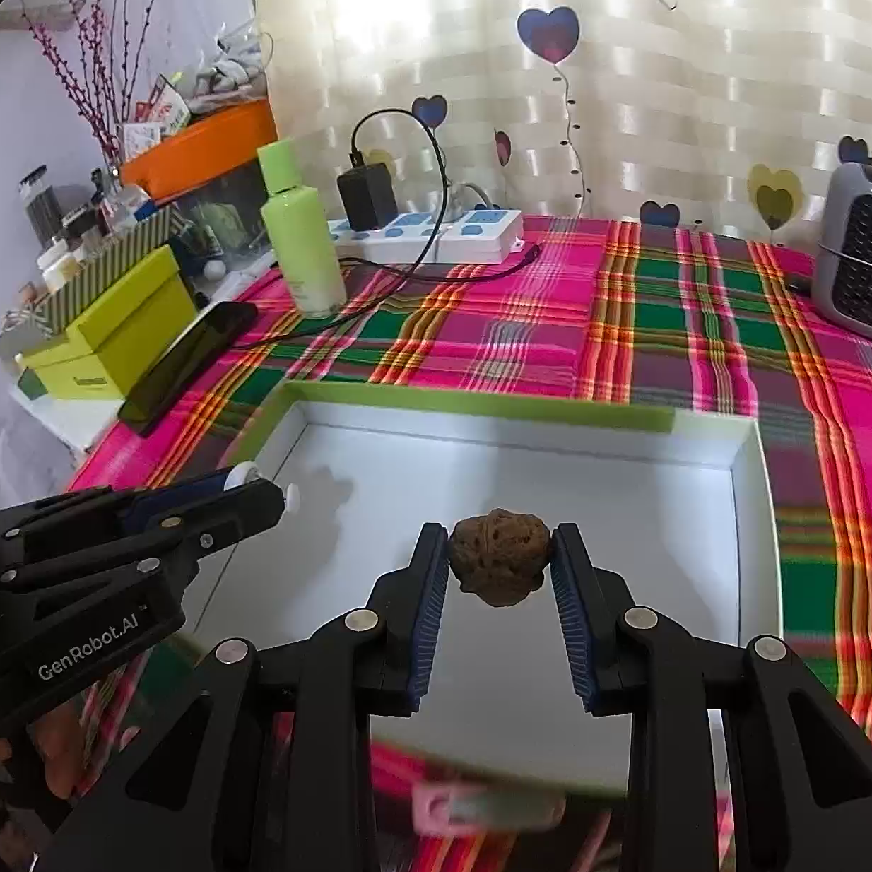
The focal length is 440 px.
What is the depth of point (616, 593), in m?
0.088
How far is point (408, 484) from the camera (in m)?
0.209
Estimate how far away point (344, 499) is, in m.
0.208
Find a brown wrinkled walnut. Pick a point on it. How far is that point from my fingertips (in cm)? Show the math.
Where the fingertips would meet: pixel (498, 548), depth ≈ 12.9 cm
Brown wrinkled walnut: pixel (500, 567), depth ≈ 10.7 cm
Forward = object depth - fingertip depth = 10.7 - 12.9 = -2.2 cm
Right of the fingertips ≈ 0.0 cm
Down from the fingertips ≈ -0.1 cm
Straight-line distance = √(forward² + right² + down²) = √((-2.2)² + 0.0² + (-0.1)²) = 2.2 cm
